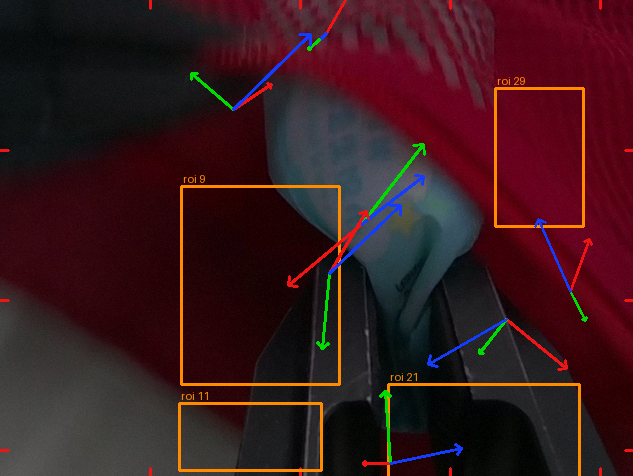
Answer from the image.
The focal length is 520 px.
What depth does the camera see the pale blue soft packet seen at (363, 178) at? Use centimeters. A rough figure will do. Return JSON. {"answer_cm": 7}
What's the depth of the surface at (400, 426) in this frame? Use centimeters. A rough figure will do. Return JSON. {"answer_cm": 8}
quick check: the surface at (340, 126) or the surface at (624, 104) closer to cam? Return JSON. {"answer": "surface at (340, 126)"}
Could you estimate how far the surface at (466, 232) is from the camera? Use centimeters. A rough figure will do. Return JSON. {"answer_cm": 7}
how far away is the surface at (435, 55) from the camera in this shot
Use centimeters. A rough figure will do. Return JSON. {"answer_cm": 7}
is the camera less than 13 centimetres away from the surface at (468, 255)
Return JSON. {"answer": true}
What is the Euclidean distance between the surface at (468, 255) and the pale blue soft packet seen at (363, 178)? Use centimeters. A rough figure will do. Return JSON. {"answer_cm": 2}
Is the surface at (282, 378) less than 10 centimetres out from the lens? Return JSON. {"answer": true}
